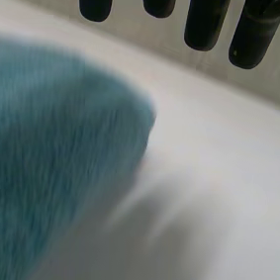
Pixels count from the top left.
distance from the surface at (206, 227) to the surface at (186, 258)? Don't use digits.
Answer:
four centimetres
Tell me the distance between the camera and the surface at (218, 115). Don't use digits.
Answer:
fifty-four centimetres
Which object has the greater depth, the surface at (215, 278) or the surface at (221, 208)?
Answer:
the surface at (221, 208)
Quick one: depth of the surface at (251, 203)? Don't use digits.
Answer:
forty-one centimetres
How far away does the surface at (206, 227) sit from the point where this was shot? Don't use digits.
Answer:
thirty-seven centimetres
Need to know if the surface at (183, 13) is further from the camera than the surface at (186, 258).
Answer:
yes
